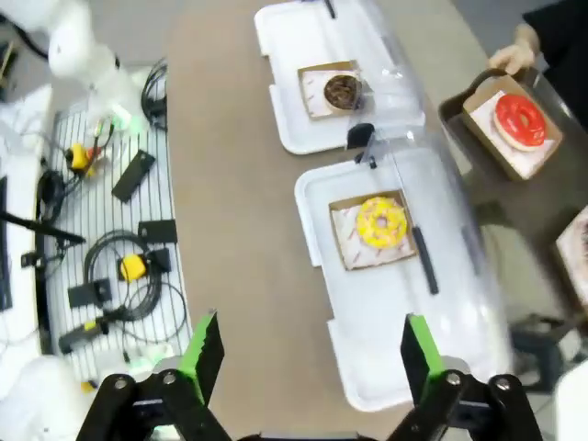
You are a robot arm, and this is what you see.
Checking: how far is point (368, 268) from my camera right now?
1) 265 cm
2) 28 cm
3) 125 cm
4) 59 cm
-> 4) 59 cm
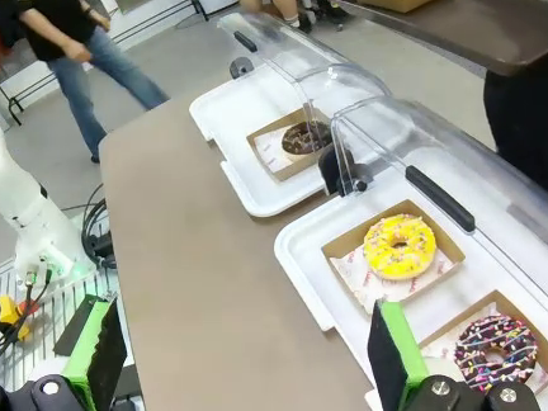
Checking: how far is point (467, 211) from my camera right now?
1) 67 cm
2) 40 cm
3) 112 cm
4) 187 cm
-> 2) 40 cm
